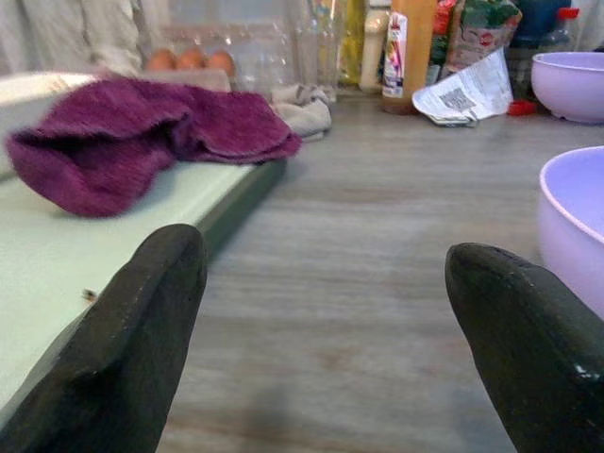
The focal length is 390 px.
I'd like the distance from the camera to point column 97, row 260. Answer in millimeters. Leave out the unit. 208
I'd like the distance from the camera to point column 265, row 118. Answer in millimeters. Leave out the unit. 338
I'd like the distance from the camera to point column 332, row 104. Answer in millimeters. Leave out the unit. 546
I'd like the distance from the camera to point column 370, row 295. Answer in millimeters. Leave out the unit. 210
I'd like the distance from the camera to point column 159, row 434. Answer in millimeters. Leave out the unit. 73
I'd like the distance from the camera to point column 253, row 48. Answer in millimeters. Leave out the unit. 593
